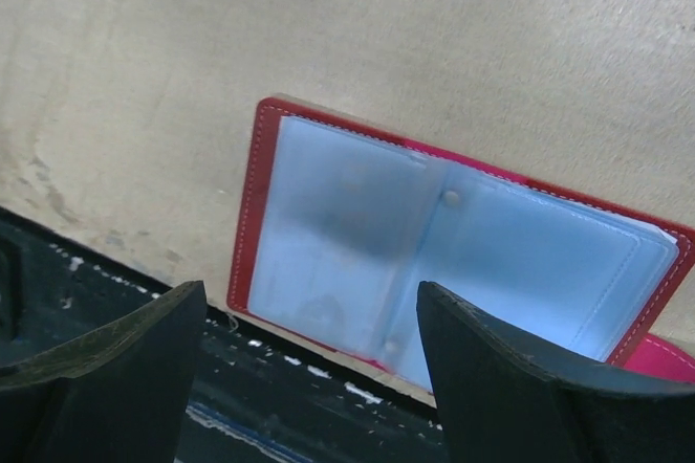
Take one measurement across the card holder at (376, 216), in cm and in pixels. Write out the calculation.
True span ≈ 15.4 cm
Edges: (243, 208), (633, 333)
Span in the image = sqrt((633 - 243)^2 + (333 - 208)^2) = 410 px
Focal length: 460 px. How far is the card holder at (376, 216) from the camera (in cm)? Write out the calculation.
Distance = focal length * true span / span in the image = 460 * 15.4 / 410 = 17.3 cm
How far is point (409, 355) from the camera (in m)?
0.19
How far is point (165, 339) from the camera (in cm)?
10.7
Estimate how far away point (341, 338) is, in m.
0.20
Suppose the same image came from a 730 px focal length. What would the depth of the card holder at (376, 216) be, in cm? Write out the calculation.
Distance = focal length * true span / span in the image = 730 * 15.4 / 410 = 27.4 cm
